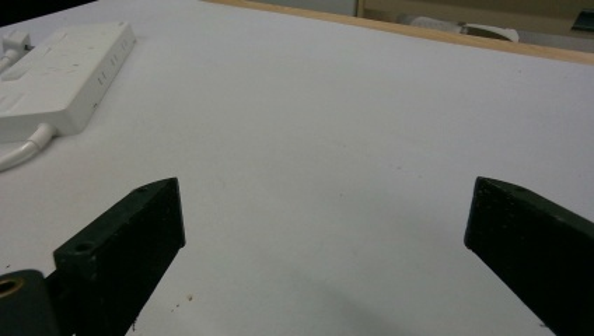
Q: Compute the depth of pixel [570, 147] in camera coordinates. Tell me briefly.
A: Close to 20.9 centimeters.
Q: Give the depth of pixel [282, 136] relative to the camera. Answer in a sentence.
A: I'd say 23.4 centimeters.
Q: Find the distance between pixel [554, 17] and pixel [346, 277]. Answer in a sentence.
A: They're about 134.1 centimeters apart.
